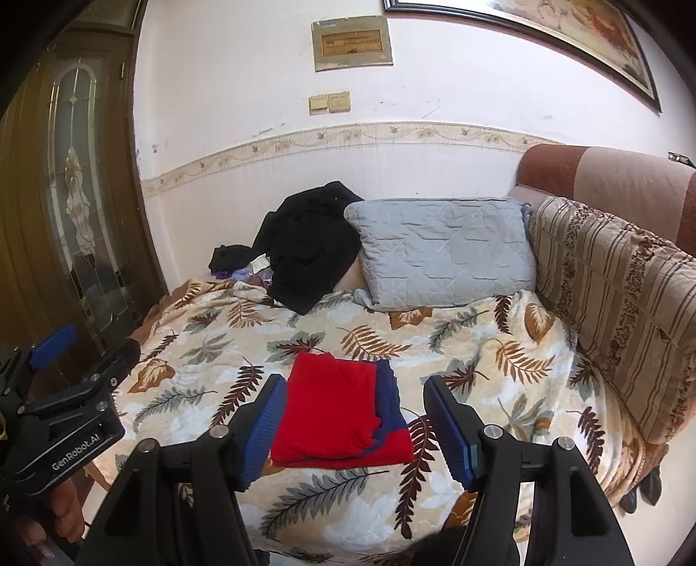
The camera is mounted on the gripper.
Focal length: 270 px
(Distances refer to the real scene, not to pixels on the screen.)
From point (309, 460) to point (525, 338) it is 57.7cm.
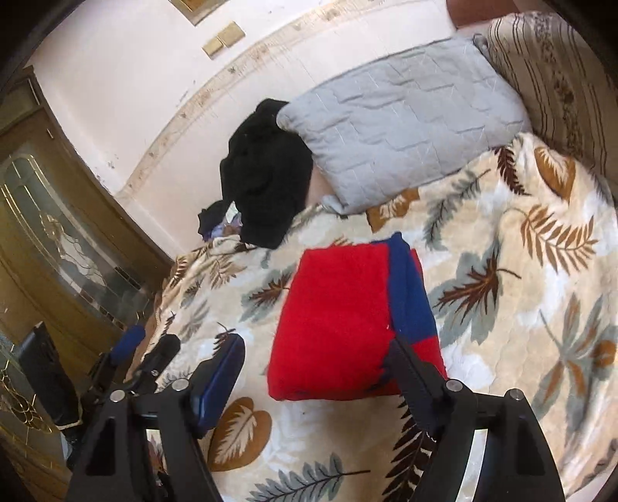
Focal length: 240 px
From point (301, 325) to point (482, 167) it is 43.7cm.
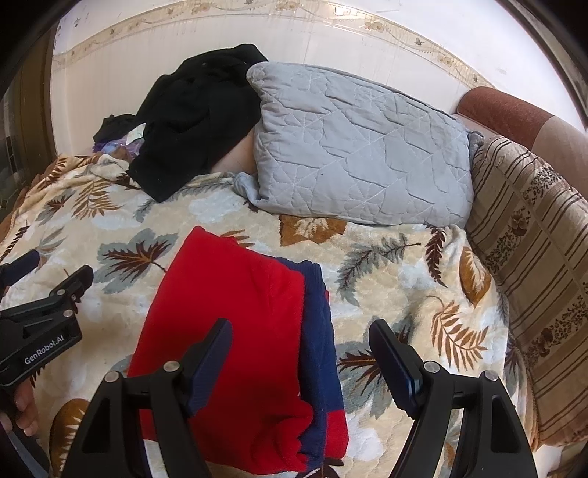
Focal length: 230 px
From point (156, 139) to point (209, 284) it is 41.0cm.
